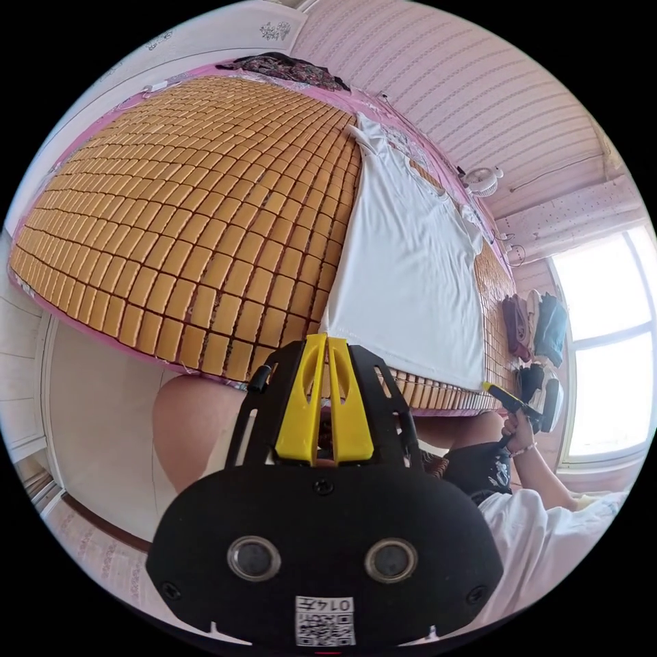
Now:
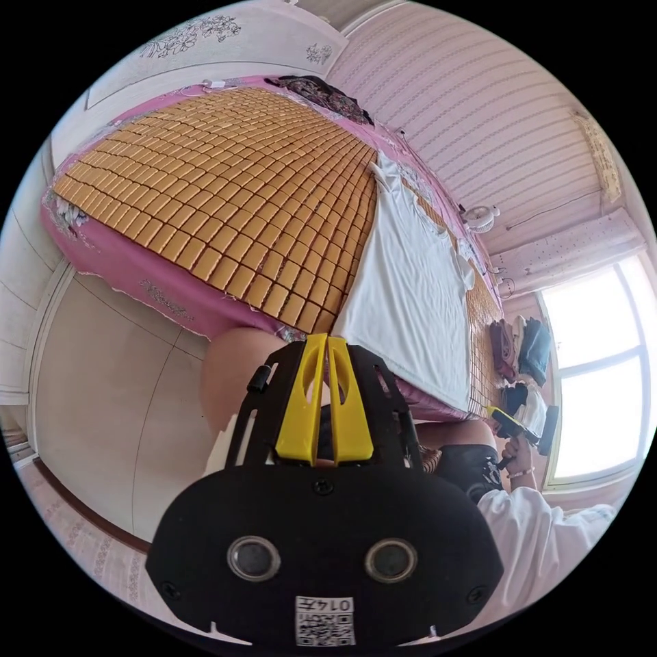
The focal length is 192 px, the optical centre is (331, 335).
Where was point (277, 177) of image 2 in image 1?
[210, 174]
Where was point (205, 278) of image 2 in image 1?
[134, 344]
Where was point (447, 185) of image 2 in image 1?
[442, 146]
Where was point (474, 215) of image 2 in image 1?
[475, 178]
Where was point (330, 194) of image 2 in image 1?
[286, 178]
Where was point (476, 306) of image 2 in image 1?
[487, 282]
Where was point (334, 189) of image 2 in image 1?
[291, 170]
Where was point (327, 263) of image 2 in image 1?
[281, 280]
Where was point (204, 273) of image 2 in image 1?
[131, 337]
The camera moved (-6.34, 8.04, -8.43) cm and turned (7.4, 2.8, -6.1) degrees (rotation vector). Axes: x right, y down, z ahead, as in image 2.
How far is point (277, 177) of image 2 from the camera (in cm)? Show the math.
Same point in image 1: (210, 174)
Lens distortion: too large to triangulate
Estimated depth ≈ 31.2 cm
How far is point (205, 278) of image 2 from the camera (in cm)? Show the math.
Same point in image 1: (134, 344)
Lens distortion: too large to triangulate
Estimated depth ≈ 22.1 cm
